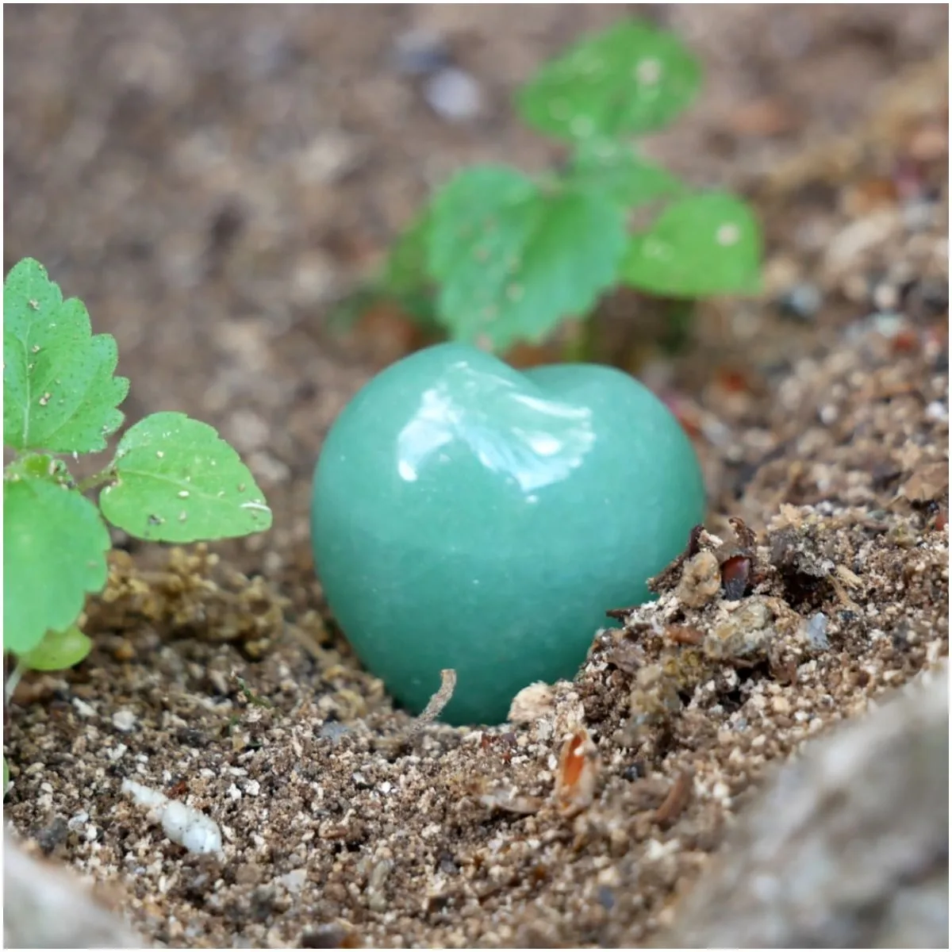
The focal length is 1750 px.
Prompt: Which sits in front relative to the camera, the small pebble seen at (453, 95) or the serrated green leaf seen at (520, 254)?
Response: The serrated green leaf sits closer.

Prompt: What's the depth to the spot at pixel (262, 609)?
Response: 11.3 centimeters or so.

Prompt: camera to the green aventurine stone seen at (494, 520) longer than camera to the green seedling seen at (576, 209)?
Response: no

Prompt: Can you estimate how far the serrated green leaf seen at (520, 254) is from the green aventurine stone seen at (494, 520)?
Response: Around 2.9 centimeters.

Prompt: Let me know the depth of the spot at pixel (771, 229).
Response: It's 14.5 centimeters away.

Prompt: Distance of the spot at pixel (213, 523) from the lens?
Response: Somewhere near 9.6 centimeters.

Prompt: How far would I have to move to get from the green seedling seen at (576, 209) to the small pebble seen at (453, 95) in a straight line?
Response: Somewhere around 4.6 centimeters.

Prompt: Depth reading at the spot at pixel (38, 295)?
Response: About 9.9 centimeters.

